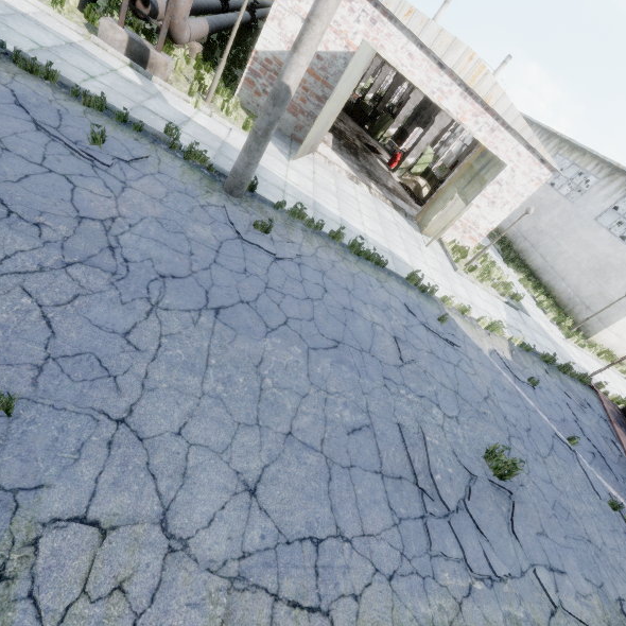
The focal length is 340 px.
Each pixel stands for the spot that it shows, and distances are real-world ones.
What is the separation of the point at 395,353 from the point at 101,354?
17.8 feet

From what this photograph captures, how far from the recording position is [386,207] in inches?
570

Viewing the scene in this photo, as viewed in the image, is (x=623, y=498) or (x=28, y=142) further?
(x=623, y=498)

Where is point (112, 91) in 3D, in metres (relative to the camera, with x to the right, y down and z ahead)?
(-4.62, -5.14, 7.84)

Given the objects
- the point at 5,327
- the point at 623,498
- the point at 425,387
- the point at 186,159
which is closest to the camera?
the point at 5,327

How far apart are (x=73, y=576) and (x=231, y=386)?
2282mm

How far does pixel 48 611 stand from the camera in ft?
8.32

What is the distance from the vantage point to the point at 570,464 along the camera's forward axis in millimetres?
8594

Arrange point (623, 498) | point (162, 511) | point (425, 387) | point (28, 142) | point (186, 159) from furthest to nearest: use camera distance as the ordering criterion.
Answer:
point (623, 498)
point (186, 159)
point (425, 387)
point (28, 142)
point (162, 511)

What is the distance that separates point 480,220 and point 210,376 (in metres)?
15.3

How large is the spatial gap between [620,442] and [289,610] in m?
13.6

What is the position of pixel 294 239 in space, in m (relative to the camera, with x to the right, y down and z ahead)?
(-0.43, -1.78, 8.13)

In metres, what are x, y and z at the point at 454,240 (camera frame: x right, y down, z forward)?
(6.93, -3.55, 16.32)

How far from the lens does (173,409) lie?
156 inches

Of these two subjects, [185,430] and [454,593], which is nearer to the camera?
[185,430]

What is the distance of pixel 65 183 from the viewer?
5252mm

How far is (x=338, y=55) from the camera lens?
11.4m

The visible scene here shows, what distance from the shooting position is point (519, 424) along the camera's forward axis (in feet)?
27.6

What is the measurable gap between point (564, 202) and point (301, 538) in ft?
96.9

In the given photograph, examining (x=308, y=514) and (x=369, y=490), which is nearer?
(x=308, y=514)

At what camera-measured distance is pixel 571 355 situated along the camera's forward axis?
51.6 ft

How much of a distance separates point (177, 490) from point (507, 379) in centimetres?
950

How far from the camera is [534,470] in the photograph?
293 inches
